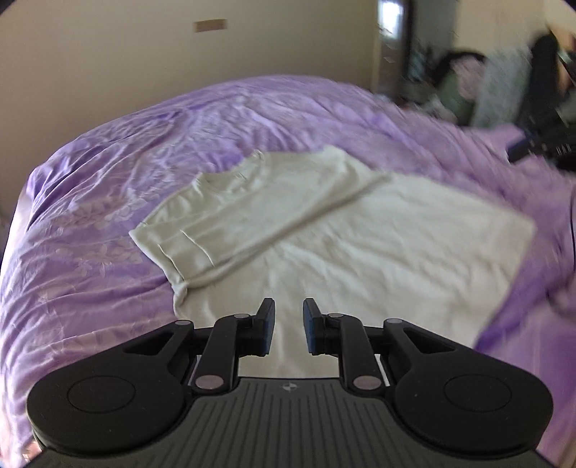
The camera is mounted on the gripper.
Give the depth of the cream shirt near (324, 245) relative to the camera. (in cm) Roughly is fine. Say it as you would aloud.
=> forty-one centimetres
Check whether the distance from the camera to the purple bedspread near (90, 234) is below 20 centimetres. Return a boolean.
=> false
Estimate, in the real 3D scene, the distance from the cream shirt near (324, 245) to the purple bedspread near (90, 234). (in cm) Roughly is fine. Say it as you would aloud.
=> forty-five centimetres
